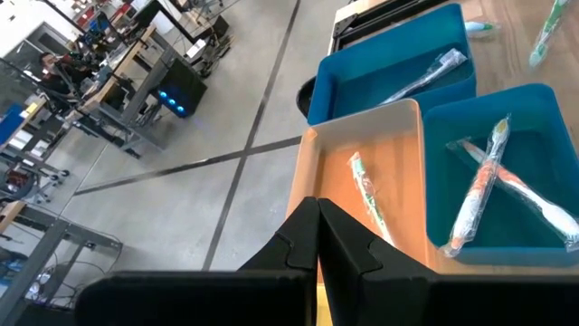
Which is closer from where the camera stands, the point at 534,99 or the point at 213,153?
the point at 534,99

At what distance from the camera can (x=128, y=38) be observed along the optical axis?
3402mm

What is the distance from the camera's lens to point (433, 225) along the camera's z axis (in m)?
0.30

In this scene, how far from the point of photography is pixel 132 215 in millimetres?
2881

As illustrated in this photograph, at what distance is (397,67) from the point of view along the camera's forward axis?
54.7cm

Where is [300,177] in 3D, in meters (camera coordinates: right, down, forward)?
(0.016, 0.019, 0.478)

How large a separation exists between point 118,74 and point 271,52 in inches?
63.73

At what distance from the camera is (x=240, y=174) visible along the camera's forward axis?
7.236 ft

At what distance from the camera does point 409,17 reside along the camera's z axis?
2.017 feet

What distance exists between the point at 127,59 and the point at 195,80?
73.8cm

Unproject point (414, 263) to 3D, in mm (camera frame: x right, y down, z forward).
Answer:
(26, 21, 62)

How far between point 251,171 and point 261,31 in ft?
7.41

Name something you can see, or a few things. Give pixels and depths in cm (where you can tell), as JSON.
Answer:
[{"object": "orange bin", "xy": [380, 180], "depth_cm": 43.5}, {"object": "small teal bin", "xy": [507, 190]}]

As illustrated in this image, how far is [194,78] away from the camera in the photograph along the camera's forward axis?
349.8 cm

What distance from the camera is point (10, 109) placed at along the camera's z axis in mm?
4367

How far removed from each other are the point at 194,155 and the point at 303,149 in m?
2.50

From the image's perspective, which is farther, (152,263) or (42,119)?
(42,119)
